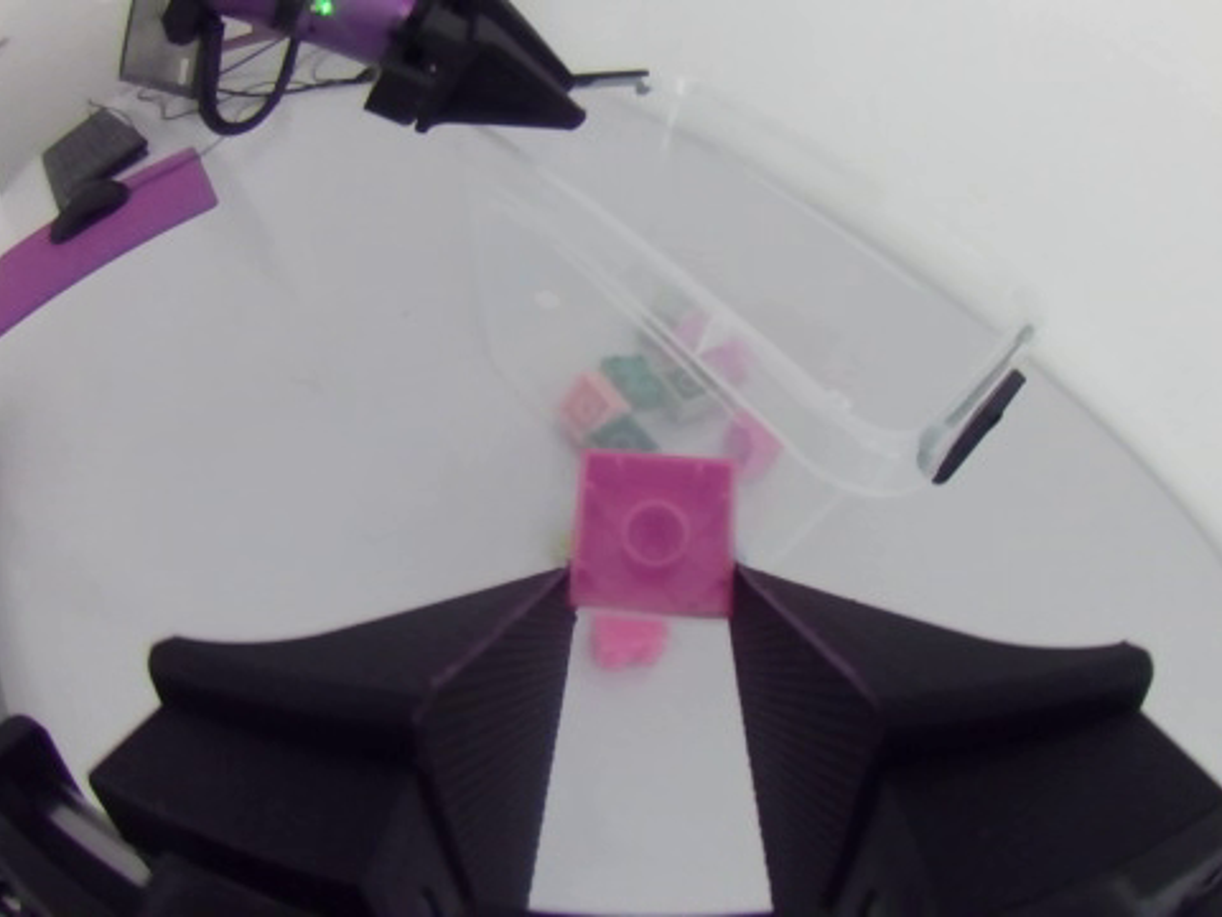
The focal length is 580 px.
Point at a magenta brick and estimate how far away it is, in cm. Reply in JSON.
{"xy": [650, 531], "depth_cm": 10.3}
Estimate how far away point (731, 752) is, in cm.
24.7
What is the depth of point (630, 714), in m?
0.253
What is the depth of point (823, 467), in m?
0.154
